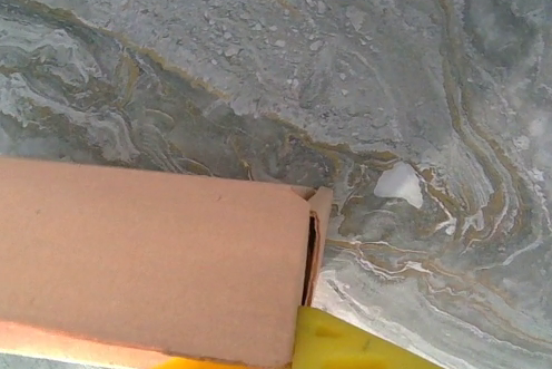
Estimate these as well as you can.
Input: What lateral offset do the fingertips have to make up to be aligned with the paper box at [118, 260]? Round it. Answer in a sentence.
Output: I'd say 0.04 metres to the left.
